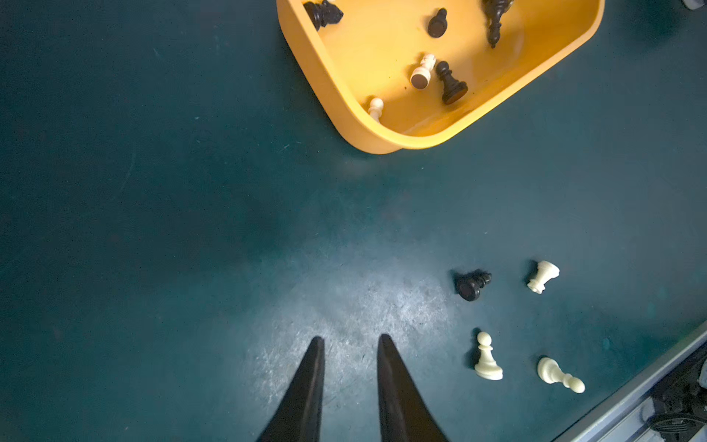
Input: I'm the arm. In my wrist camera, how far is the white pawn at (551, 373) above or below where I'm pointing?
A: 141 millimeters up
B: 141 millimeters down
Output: B
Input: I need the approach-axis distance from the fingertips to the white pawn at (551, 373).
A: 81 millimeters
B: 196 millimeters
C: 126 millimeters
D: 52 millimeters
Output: A
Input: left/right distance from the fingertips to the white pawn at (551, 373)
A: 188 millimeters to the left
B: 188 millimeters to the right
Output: B
